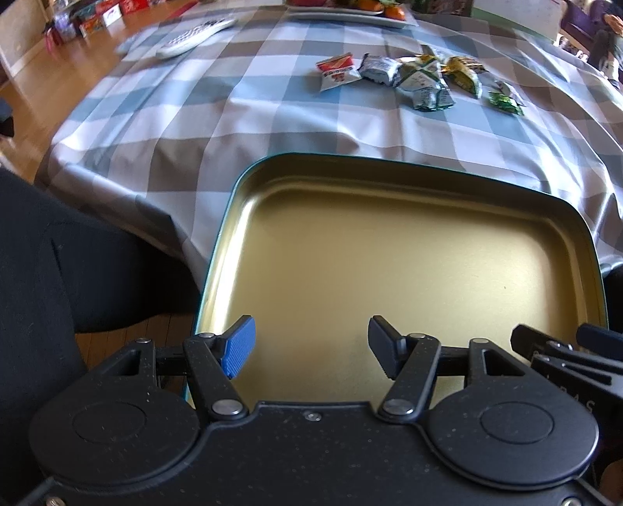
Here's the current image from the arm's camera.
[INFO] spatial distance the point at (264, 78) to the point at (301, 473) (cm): 38
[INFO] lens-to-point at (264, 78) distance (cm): 31
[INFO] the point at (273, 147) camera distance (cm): 25
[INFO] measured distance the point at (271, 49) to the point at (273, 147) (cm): 23
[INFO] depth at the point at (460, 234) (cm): 21
